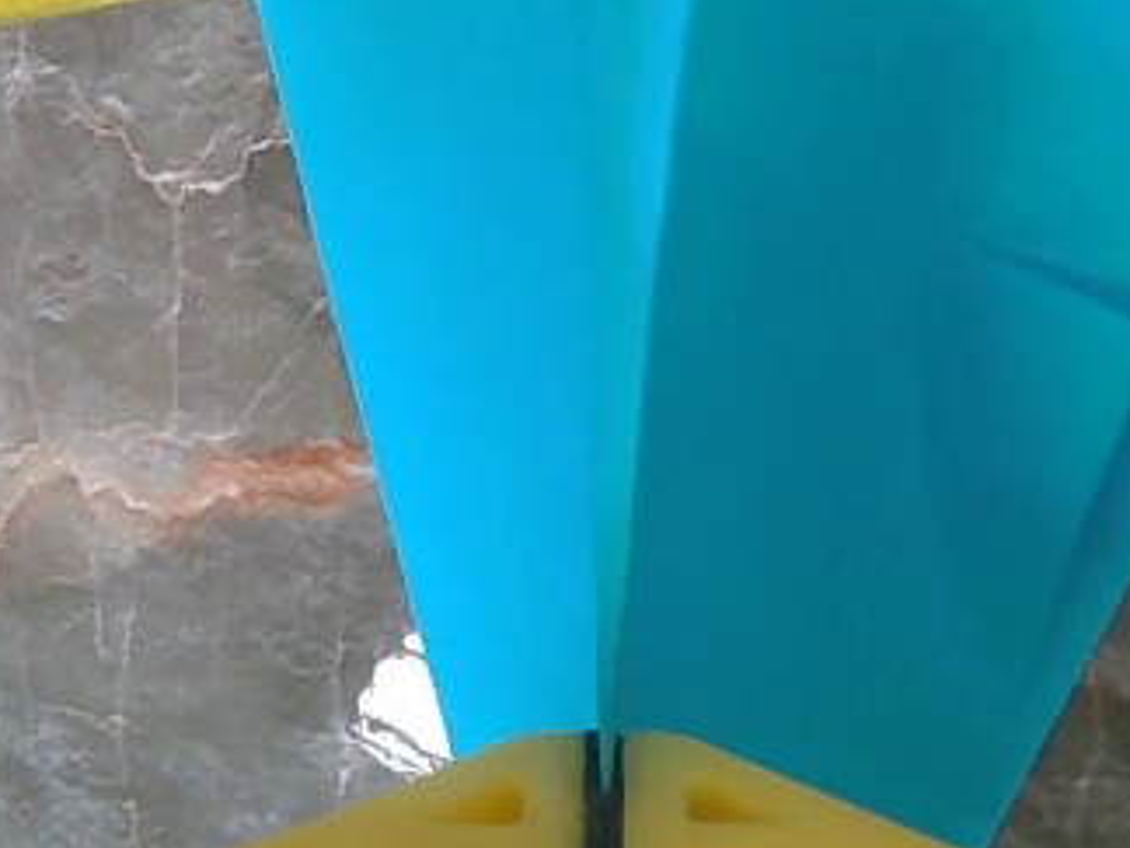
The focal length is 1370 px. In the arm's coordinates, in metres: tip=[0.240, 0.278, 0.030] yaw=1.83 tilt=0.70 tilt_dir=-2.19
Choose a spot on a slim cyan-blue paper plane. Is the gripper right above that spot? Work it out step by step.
Slim cyan-blue paper plane: at (817, 193)
Where the gripper would land: (703, 749)
Error right in the picture ≈ 0.010 m
Error up in the picture ≈ 0.042 m
Picture right, in the arm's axes = (cos(yaw), sin(yaw)) = (cos(1.83), sin(1.83)) = (-0.256, 0.967)
Picture up, in the arm's axes = (-sin(yaw), cos(yaw)) = (-0.967, -0.256)
Move = error right · picture right + error up · picture up = 0.010 · (-0.256, 0.967) + 0.042 · (-0.967, -0.256) = (-0.043, -0.001) m
New position = tip + move = (0.240, 0.278) + (-0.043, -0.001) = (0.197, 0.277) m
Distance to move = √((-0.043)² + (-0.001)²) = 0.043 m
Lined up (within 0.02 m)? 0.043 ≥ 0.02, so no
